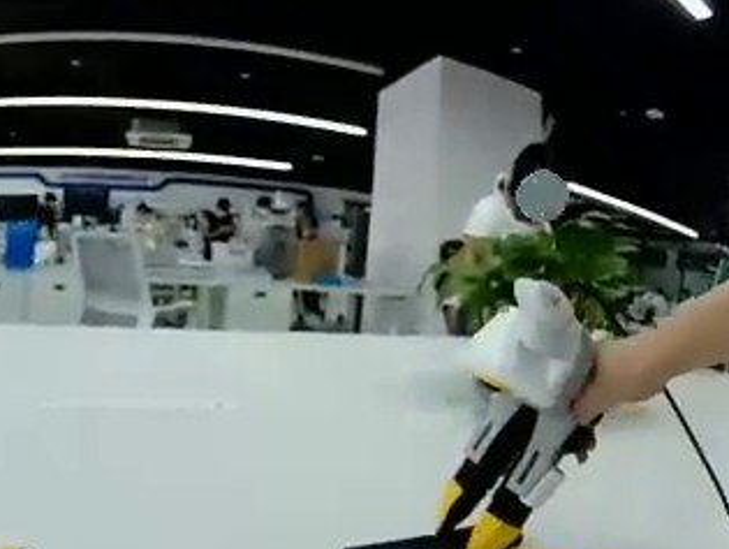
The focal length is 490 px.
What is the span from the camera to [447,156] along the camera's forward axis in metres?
3.260

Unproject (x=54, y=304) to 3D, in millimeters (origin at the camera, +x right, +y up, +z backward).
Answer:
(-1602, -136, -2174)

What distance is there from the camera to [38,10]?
228.5 cm

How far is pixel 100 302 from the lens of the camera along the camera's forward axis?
6.705ft

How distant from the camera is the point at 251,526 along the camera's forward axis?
1.124ft

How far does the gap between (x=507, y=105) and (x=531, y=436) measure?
137.64 inches

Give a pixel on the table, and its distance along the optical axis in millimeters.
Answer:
(89,485), 352 millimeters

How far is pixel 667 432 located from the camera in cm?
66.0

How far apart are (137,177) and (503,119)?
3.465m

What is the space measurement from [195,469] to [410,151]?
334.9 centimetres

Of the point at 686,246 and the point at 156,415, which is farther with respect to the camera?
the point at 686,246

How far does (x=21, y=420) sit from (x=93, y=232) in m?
1.780

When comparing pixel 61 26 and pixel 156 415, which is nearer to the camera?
pixel 156 415

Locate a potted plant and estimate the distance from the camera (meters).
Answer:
[563, 272], 0.732 meters

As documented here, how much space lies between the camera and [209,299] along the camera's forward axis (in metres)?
2.749

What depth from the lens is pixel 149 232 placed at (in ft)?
13.428

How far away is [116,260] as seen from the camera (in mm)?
1966

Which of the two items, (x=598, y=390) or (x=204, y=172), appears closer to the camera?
(x=598, y=390)

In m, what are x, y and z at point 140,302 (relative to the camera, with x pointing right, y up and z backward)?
(-0.984, -0.115, -1.992)
